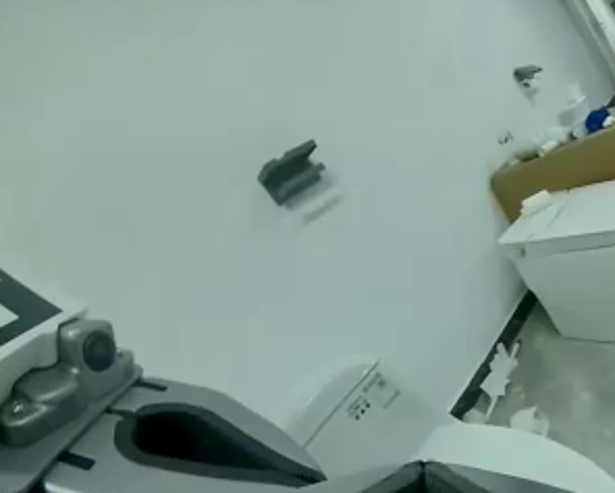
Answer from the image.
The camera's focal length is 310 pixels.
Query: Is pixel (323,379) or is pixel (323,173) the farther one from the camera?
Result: Pixel (323,173).
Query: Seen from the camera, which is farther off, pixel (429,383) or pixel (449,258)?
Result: Pixel (449,258).
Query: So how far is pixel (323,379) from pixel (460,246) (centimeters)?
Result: 82.1 cm.
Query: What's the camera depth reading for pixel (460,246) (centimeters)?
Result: 113.2 cm.
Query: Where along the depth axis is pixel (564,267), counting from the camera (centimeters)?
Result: 74.6 cm.
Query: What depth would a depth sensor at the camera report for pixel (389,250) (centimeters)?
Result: 102.3 cm.
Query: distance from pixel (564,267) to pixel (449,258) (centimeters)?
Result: 43.1 cm.
